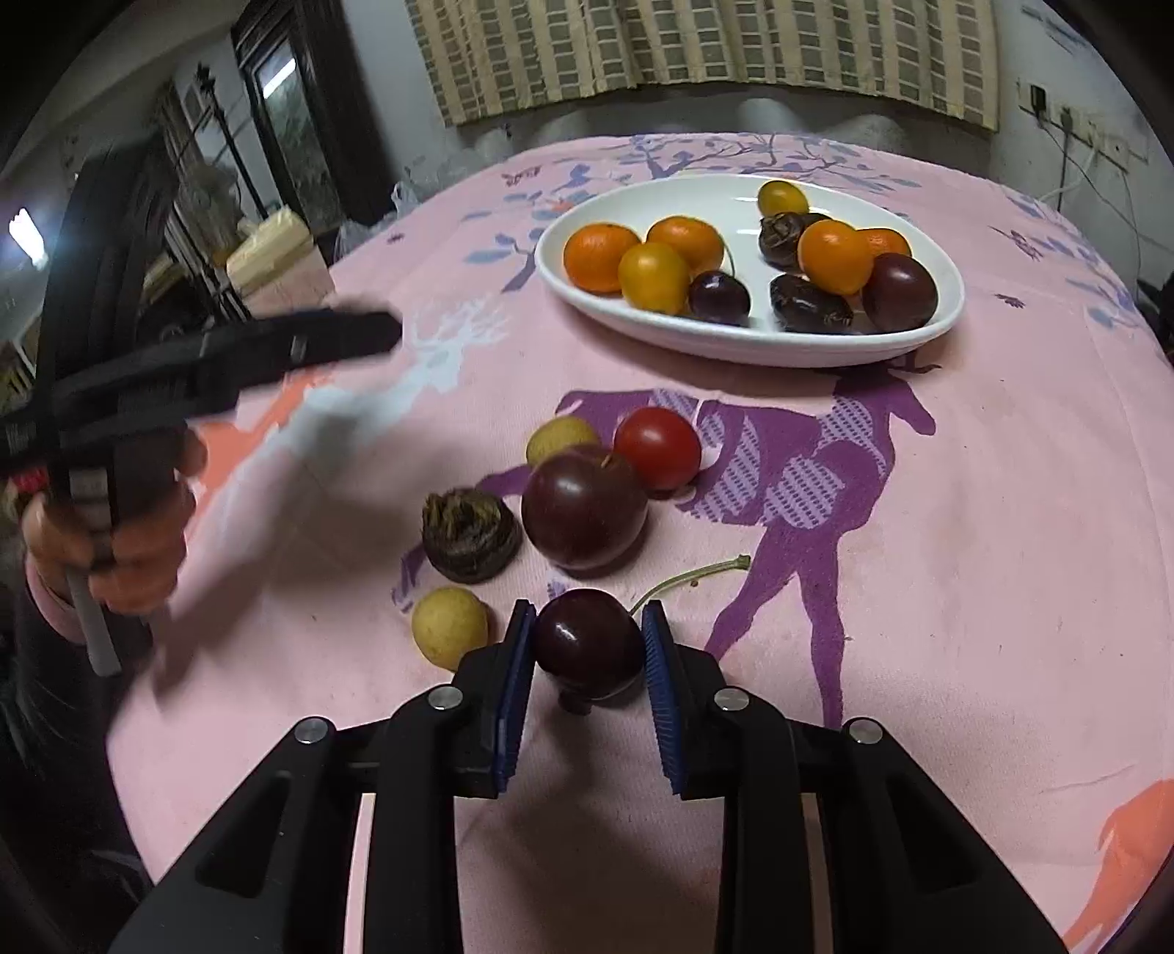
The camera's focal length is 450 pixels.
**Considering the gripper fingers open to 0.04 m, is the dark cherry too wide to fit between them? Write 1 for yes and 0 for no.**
0

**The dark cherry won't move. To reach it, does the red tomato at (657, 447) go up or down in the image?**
down

